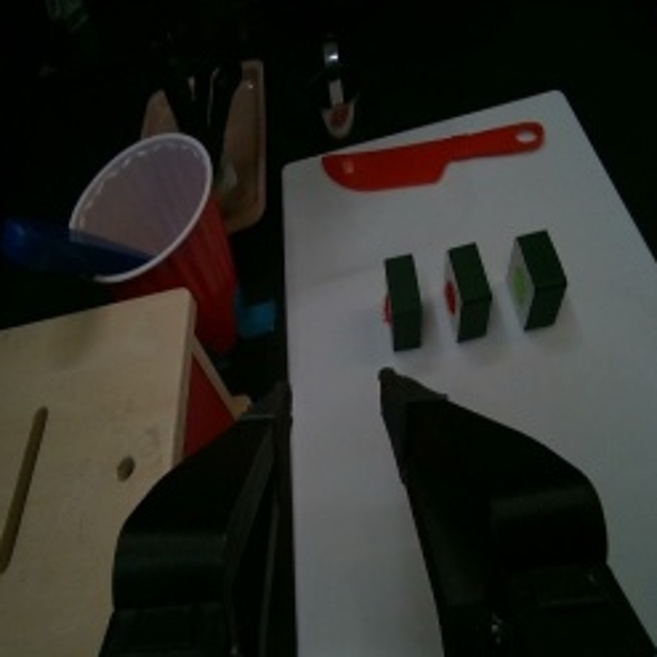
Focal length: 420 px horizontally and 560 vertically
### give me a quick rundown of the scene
A dimly lit workspace seen from between two black gripper fingers. A white board holds a red toy knife and a row of small green blocks with pale sides. To the left are a red cup with a white rim and blue item in it, and a light wooden piece with a slot and a hole.

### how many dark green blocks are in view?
Three green blocks.

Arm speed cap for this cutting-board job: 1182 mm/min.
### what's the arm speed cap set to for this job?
The arm speed cap is 1182 mm/min.

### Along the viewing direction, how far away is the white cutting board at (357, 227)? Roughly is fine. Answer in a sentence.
It's 36cm away.

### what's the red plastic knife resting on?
It's resting on the white board, near its far edge.

